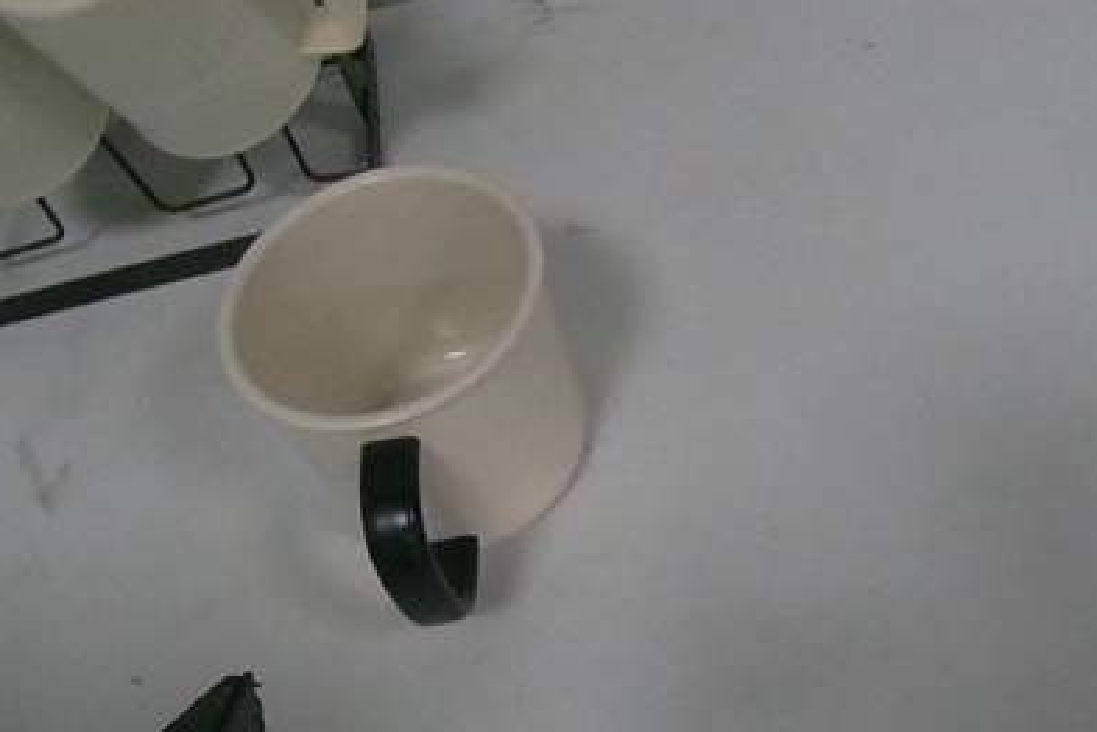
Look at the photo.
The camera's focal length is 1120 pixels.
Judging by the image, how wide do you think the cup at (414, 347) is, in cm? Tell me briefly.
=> In reality, the cup at (414, 347) is 7.5 cm wide.
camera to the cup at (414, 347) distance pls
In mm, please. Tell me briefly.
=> The cup at (414, 347) appears at a camera distance of 400 mm.
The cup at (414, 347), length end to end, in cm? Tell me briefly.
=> The estimated length of the cup at (414, 347) is 11.8 cm.
